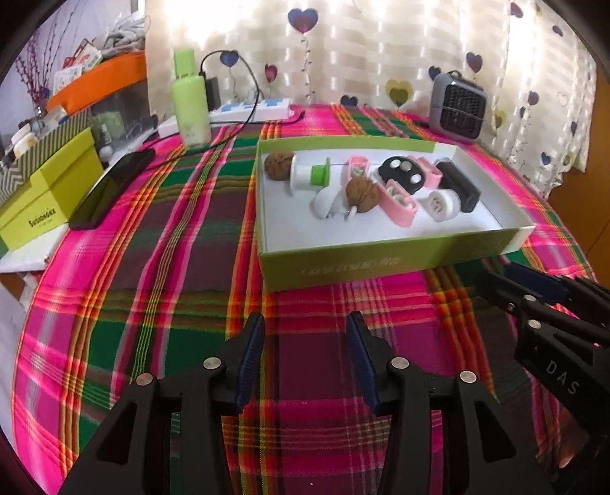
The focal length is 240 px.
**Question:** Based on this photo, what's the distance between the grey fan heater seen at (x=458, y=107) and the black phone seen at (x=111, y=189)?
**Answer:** Roughly 56.4 centimeters.

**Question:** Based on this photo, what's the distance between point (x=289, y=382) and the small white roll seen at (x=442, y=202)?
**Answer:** Roughly 17.6 centimeters.

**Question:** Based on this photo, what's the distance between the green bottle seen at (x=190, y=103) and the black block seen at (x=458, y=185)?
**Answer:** Roughly 33.7 centimeters.

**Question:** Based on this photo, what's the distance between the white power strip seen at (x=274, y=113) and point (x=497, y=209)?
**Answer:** Roughly 36.0 centimeters.

